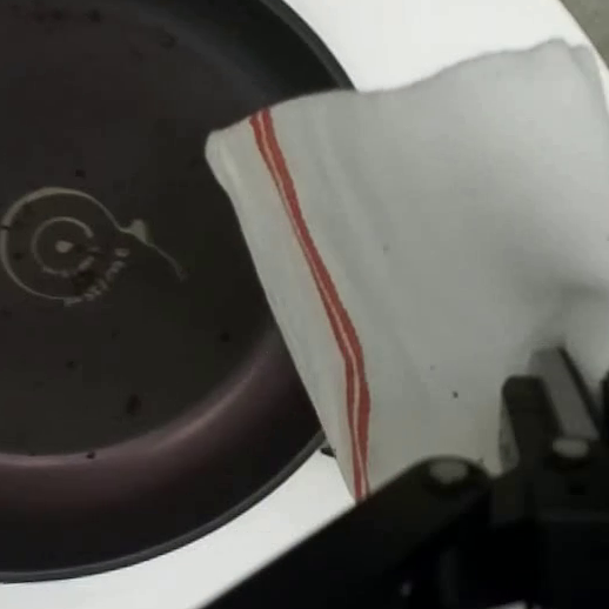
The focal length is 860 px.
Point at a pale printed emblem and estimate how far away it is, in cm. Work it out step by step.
Location: (62, 246)
Edge pixels: (0, 263), (143, 224)
Apparent size = sqrt((143 - 0)**2 + (263 - 224)**2) = 148 px
Real size ~ 7.0 cm
Depth = focal length * real size / apparent size = 860 * 7.0 / 148 = 40.7 cm
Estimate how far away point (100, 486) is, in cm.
46.7
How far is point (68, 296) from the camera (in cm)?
43.8
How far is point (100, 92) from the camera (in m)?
0.407
